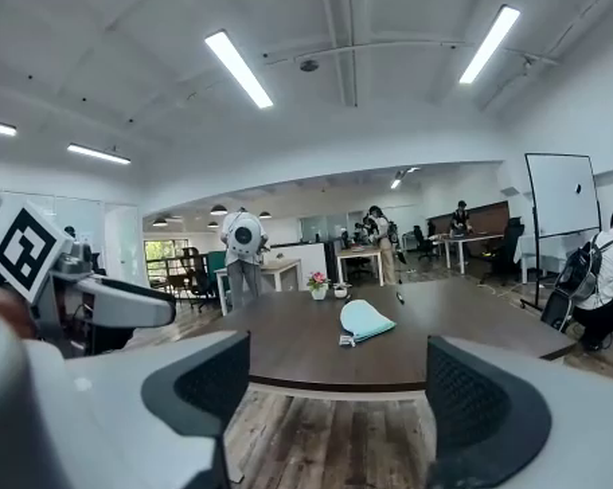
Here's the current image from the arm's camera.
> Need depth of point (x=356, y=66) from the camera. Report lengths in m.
2.122 m
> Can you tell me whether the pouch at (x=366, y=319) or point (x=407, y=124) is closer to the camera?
the pouch at (x=366, y=319)
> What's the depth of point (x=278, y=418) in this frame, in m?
1.029 m
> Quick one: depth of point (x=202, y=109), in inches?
119.4 in
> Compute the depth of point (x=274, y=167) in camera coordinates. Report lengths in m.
3.402 m
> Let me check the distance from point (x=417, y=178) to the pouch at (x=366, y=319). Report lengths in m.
4.946 m
